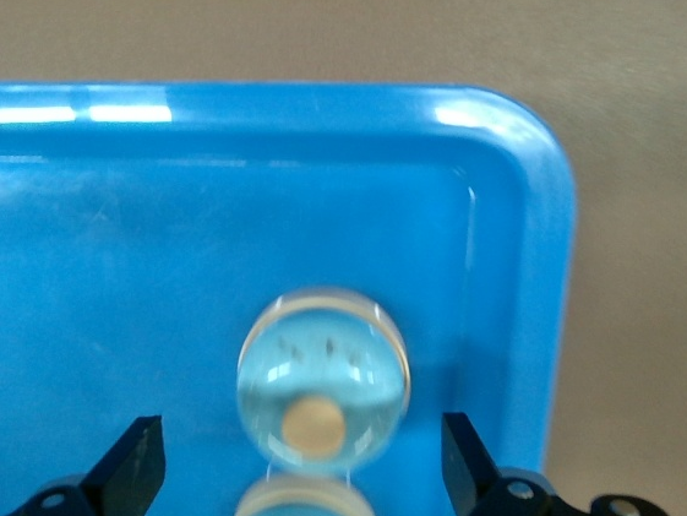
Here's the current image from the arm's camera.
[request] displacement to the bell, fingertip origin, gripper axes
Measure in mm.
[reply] Right: 8 millimetres; up: 22 millimetres; back: 14 millimetres
